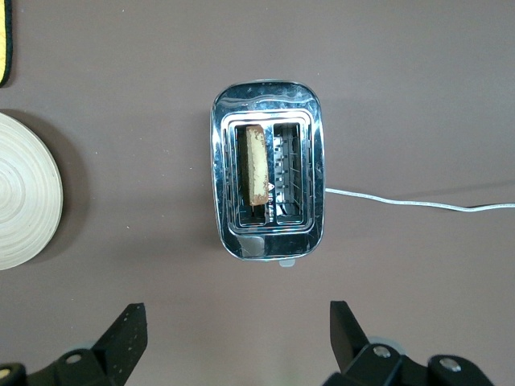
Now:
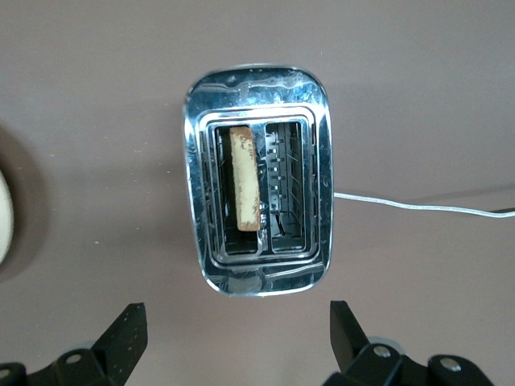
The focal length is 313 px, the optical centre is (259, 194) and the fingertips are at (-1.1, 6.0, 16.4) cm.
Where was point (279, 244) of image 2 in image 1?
[282, 219]
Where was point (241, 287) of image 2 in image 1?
[251, 252]
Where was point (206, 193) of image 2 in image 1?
[226, 176]
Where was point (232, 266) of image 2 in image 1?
[245, 234]
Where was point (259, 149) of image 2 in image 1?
[268, 143]
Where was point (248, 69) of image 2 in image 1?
[261, 83]
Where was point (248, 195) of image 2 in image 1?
[260, 173]
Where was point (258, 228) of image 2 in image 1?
[266, 201]
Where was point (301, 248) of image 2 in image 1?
[299, 221]
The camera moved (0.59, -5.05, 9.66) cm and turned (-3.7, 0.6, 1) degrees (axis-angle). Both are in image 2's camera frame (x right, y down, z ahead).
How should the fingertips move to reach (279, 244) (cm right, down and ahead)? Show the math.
Same point in image 1: (282, 219)
Lens distortion: small
Corrected for the turn = (282, 219) rotated by (3.7, -0.6, -1) degrees = (279, 198)
Shift in y = 198 - 244 = -46 px
Pixels from centre = 198 - 194 = 4 px
Depth = (focal length × move down - pixels from centre × move ahead) / shift = (313 × (-5.05) - 4 × 9.66) / (-46) = (-1580.65 - 38.64) / (-46) = -1619.29 / (-46) = 35.2 cm
Right of the camera = (x - centre x) × depth / focal length = (279 - 259) × 35.2 / 313 = 2.2 cm
Down from the camera = (y - centre y) × depth / focal length = (244 - 194) × 35.2 / 313 = 5.6 cm
Offset = (right, down, depth) - fingertips = (2.2, 5.6, 35.2) - (-1.1, 6.0, 16.4) = (3.3, -0.4, 18.8) cm
Between the fingers? no
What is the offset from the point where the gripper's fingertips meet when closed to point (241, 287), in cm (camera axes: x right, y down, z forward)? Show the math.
Same point in image 1: (251, 252)
Lens distortion: small
Corrected for the turn = (251, 252) rotated by (3.7, -0.6, -1) degrees = (249, 231)
Shift in y = 231 - 287 = -56 px
Pixels from centre = 231 - 194 = 37 px
Depth = (focal length × move down - pixels from centre × move ahead) / shift = (313 × (-5.05) - 37 × 9.66) / (-56) = (-1580.65 - 357.42) / (-56) = -1938.07 / (-56) = 34.6 cm
Right of the camera = (x - centre x) × depth / focal length = (241 - 259) × 34.6 / 313 = -2.0 cm
Down from the camera = (y - centre y) × depth / focal length = (287 - 194) × 34.6 / 313 = 10.3 cm
Offset = (right, down, depth) - fingertips = (-2.0, 10.3, 34.6) - (-1.1, 6.0, 16.4) = (-0.9, 4.3, 18.2) cm
Between the fingers? no
